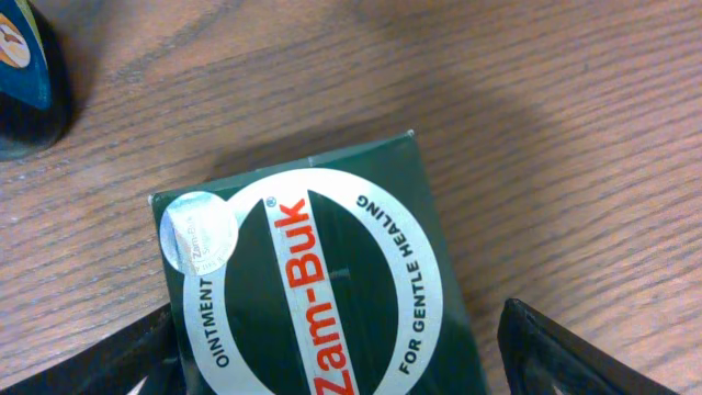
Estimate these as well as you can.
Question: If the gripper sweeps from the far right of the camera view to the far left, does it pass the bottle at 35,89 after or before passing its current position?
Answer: After

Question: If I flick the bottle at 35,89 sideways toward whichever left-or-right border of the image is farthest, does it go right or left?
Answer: Right

